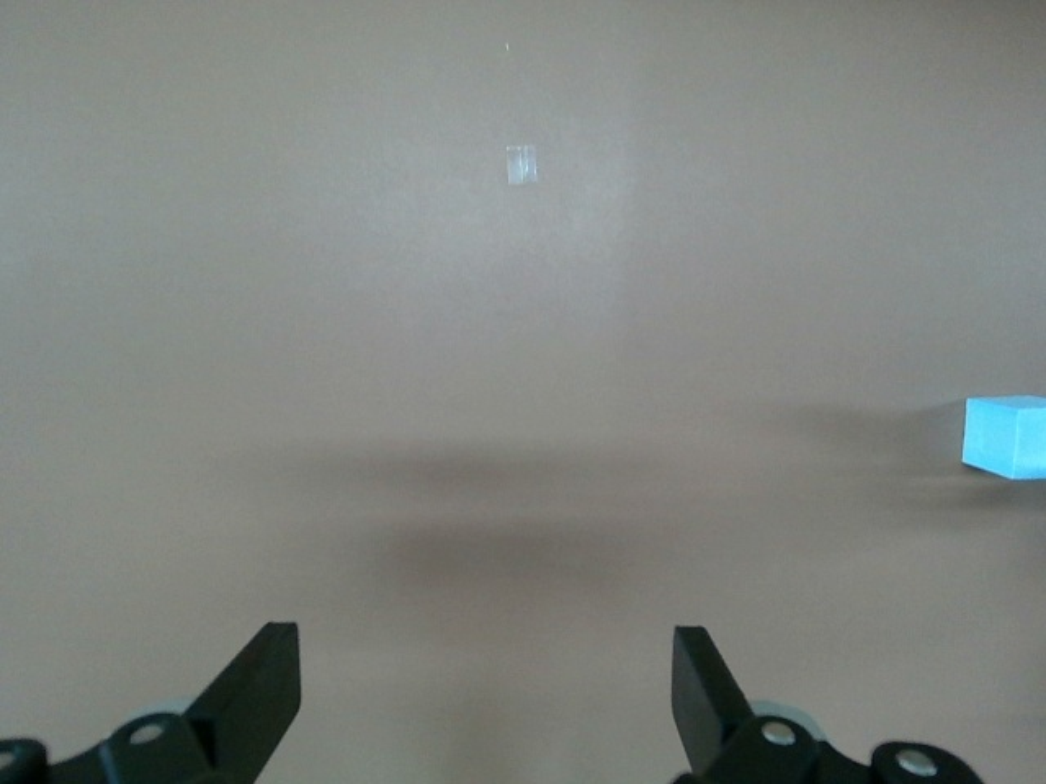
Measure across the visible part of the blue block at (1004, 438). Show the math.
Actual size ≈ 6.7 cm
Edges: (1004, 397), (1004, 476)
Apparent size = 476 - 397 = 79 px
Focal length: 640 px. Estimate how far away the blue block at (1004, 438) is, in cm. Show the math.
Depth = focal length · actual size / apparent size = 640 · 6.7 / 79 = 54.3 cm
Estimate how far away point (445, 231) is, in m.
0.519
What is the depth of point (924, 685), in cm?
59.3
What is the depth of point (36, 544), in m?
0.543
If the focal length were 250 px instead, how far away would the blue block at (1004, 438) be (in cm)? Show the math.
Depth = focal length · actual size / apparent size = 250 · 6.7 / 79 = 21.2 cm
